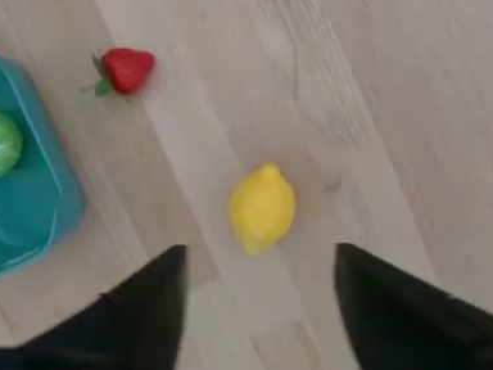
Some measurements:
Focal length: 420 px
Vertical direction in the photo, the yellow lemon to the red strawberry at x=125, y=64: up.
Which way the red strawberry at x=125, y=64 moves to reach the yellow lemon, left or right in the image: right.
